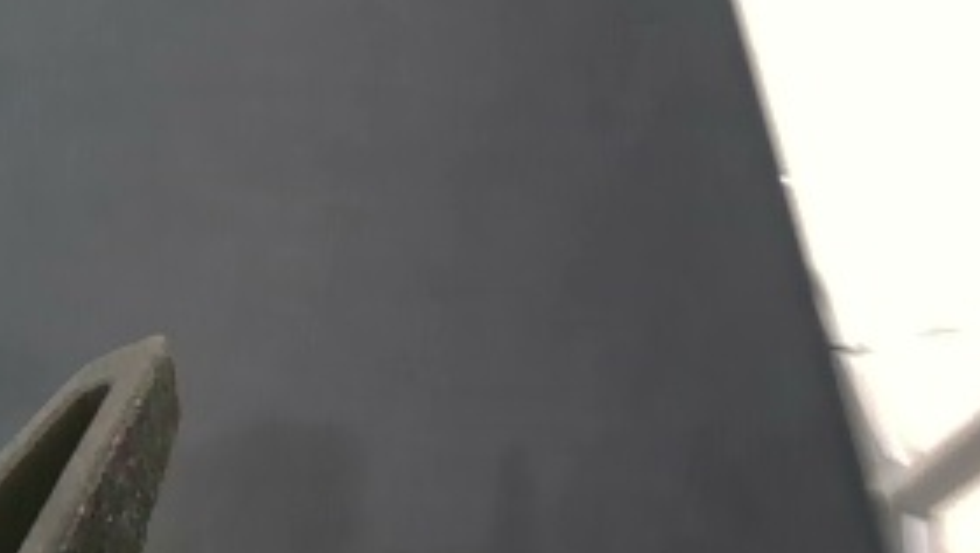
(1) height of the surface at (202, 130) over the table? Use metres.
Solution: Its height is 0.000 meters.
